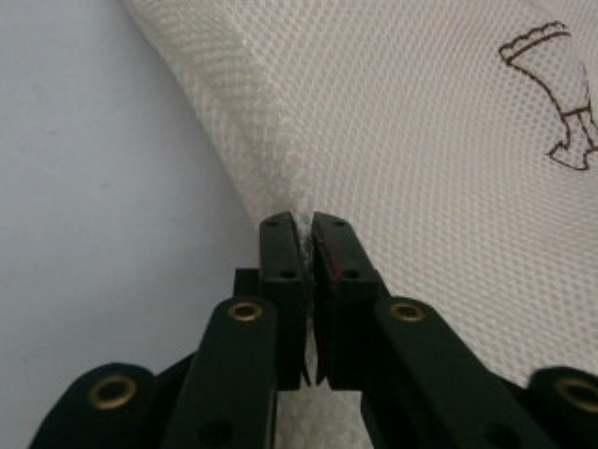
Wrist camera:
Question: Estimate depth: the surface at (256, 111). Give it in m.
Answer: Looks like 0.124 m.

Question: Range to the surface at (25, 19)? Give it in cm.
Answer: It's about 16.7 cm away.

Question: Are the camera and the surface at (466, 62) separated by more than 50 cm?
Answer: No

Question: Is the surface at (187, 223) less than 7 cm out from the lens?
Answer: No

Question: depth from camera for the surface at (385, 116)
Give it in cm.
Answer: 18.3 cm from the camera.

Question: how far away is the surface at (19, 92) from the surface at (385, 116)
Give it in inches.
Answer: About 6.0 in, straight-line.

